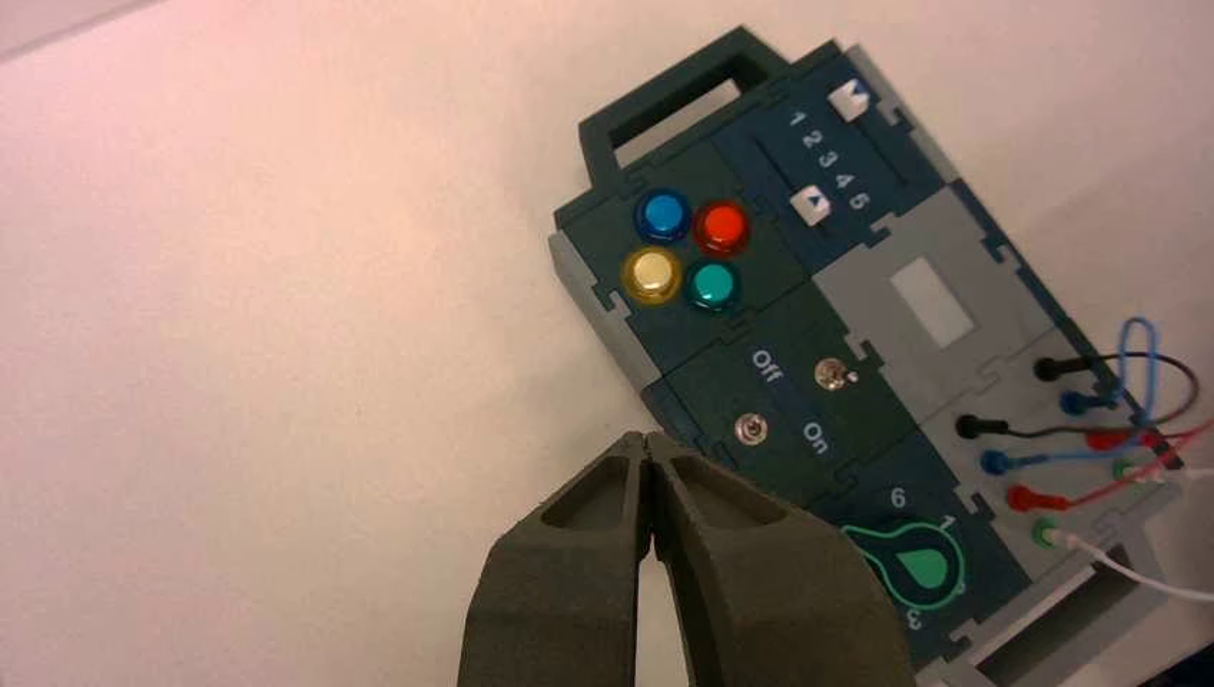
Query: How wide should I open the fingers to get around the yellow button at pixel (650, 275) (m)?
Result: About 0.03 m across.
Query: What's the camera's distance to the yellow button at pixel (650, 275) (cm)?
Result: Somewhere near 32 cm.
